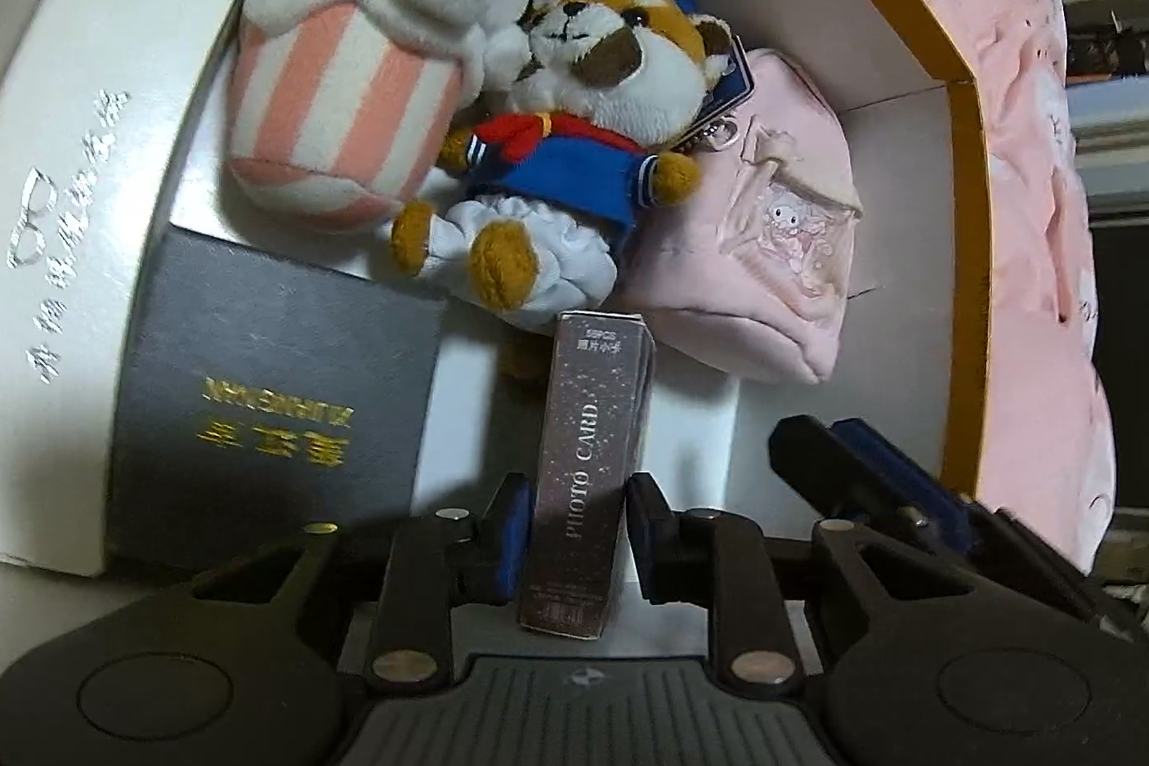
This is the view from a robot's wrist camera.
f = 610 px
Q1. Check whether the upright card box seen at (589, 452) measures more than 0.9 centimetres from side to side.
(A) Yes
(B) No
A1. (A) Yes

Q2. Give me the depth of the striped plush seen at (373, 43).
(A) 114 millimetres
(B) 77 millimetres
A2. (A) 114 millimetres

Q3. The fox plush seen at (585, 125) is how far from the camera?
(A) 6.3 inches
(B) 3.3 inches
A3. (A) 6.3 inches

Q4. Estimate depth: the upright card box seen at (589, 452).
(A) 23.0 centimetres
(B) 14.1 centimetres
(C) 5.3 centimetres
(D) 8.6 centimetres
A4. (B) 14.1 centimetres

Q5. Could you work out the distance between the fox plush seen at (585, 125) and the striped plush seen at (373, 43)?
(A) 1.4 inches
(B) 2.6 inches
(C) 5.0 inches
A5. (B) 2.6 inches

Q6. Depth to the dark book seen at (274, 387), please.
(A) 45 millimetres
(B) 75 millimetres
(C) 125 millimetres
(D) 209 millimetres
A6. (C) 125 millimetres

